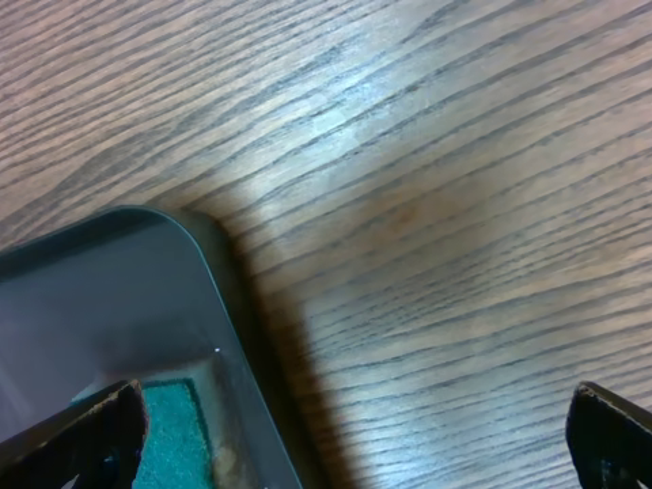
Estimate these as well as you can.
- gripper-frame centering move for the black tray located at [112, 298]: 110 mm left, then 34 mm down.
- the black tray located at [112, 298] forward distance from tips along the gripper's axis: 97 mm.
